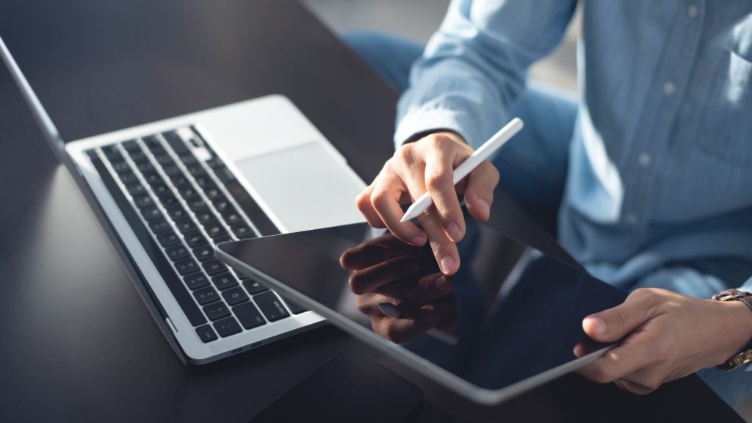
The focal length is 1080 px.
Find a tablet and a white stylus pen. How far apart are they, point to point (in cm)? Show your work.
Tablet: at (433, 307), depth ≈ 89.5 cm
White stylus pen: at (468, 164), depth ≈ 100.7 cm
Difference in the image plane ≈ 12.9 cm
Depth difference = 100.7 - 89.5 = 11.2 cm
Distance = sqrt(difference in the image plane^2 + depth difference^2) = sqrt(12.9^2 + 11.2^2) = 17.1 cm
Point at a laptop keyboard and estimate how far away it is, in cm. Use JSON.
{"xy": [192, 228], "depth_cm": 101.7}
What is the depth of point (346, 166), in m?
1.136
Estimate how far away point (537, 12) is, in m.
1.307
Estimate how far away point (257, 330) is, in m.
0.925
